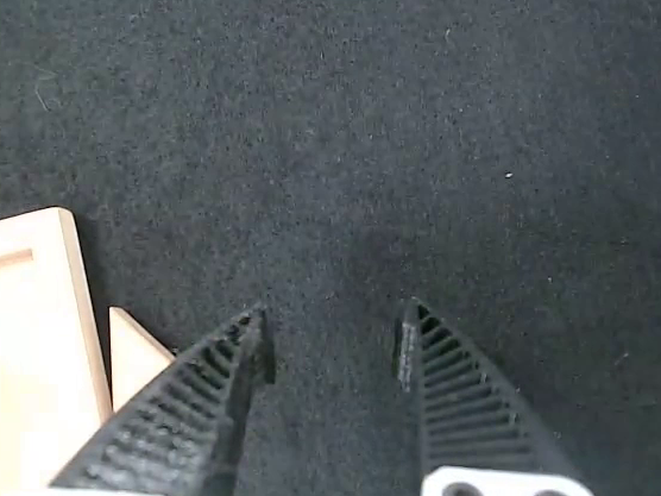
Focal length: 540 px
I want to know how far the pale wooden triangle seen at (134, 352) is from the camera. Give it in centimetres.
15.8
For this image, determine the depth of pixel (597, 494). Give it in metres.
0.149
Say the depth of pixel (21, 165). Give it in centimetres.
17.4
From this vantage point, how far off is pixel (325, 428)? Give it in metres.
0.158
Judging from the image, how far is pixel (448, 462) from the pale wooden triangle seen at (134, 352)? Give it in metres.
0.106
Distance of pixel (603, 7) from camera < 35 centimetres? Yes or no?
yes
